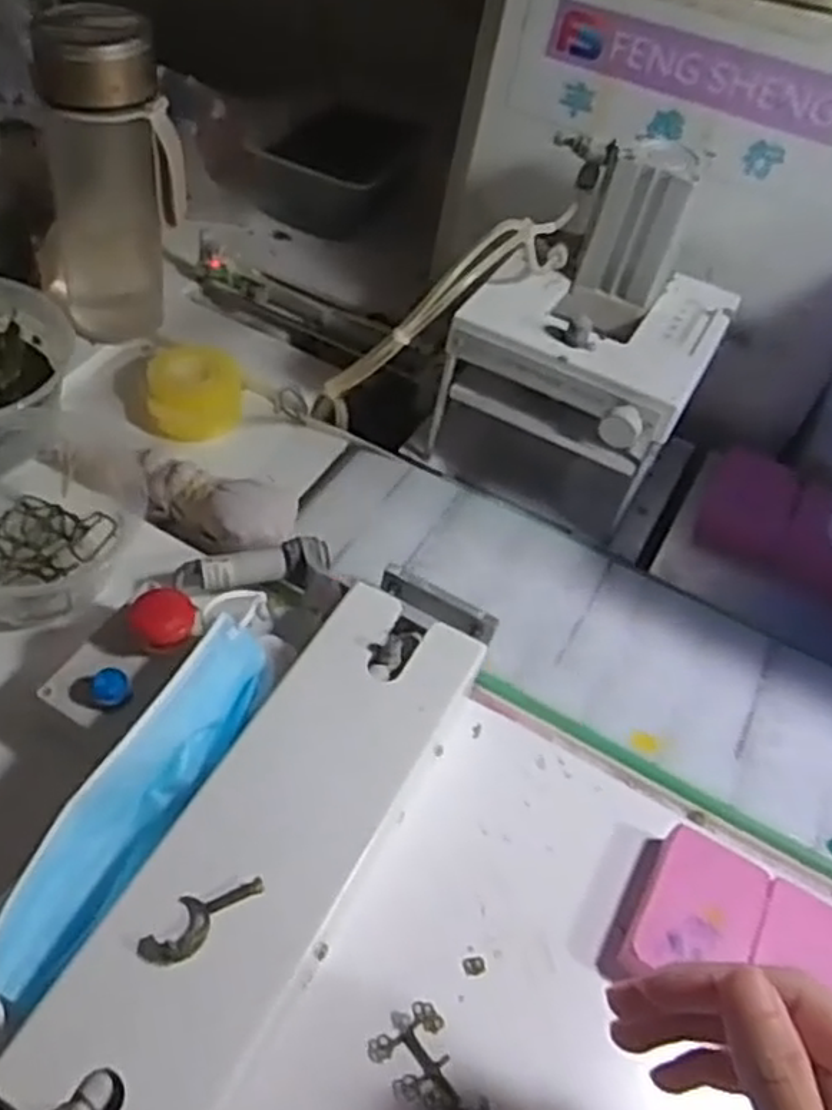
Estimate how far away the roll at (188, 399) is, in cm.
60.6
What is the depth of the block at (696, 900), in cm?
38.9
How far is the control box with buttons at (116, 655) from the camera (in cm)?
43.0
